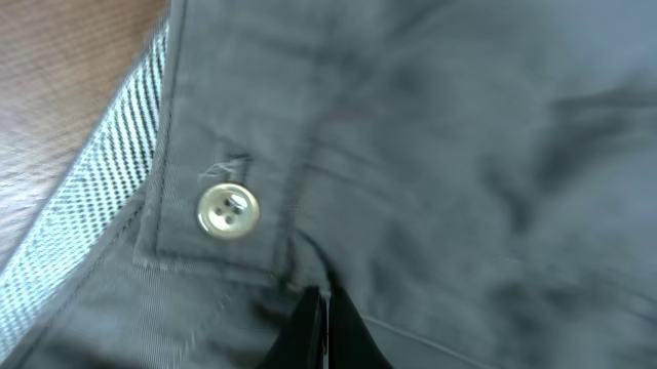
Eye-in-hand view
Q1. To centre the button near (229, 210) in a zoomed-in view, which direction should the image itself be dragged, right or left?
A1. right

Q2. To hide the button near (229, 210), which half of the photo should you cover, the left or right?
A2. left

